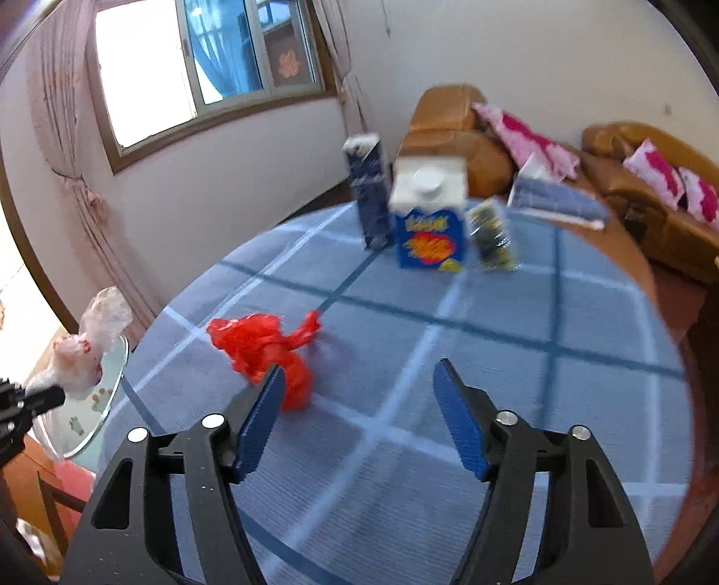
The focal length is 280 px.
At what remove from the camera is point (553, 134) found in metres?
1.528

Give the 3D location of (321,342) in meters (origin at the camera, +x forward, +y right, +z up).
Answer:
(0.234, -0.030, -0.040)

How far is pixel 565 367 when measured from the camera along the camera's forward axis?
162 millimetres

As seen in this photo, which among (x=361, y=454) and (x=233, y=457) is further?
(x=361, y=454)

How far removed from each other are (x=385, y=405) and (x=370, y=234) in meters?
0.206

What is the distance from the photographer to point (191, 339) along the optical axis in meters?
0.256

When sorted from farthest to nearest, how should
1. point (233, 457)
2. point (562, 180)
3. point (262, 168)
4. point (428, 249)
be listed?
point (262, 168), point (562, 180), point (428, 249), point (233, 457)

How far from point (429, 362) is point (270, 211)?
67.19 inches

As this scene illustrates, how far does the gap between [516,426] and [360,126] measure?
2.490 metres

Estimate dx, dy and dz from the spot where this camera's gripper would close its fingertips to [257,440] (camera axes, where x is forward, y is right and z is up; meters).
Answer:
(-0.054, -0.032, -0.009)

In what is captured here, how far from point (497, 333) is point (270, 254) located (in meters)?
0.290

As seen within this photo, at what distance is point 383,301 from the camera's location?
0.261 metres

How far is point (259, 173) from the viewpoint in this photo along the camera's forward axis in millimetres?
1515

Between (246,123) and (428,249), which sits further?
(246,123)

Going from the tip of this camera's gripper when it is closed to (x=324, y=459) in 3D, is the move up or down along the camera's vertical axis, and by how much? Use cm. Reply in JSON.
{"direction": "down", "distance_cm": 6.8}

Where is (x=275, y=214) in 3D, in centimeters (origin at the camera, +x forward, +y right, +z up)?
(171.8, -52.8, 52.7)

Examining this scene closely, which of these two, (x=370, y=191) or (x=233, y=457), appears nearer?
(x=233, y=457)

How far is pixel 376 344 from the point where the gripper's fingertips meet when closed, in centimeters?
9.6

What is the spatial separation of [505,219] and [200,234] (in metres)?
1.419

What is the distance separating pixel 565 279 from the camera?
227mm

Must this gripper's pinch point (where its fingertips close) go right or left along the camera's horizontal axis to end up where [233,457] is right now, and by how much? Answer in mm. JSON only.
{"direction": "left", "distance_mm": 34}

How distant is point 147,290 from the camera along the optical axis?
3.169 feet

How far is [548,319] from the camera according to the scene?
200 mm

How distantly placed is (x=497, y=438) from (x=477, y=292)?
0.654 feet

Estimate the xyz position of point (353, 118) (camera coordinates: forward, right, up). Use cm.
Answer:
(203.2, -1.9, 151.0)

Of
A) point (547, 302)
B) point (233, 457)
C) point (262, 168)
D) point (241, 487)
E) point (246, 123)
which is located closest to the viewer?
point (233, 457)

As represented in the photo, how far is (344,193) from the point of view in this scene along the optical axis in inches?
90.56
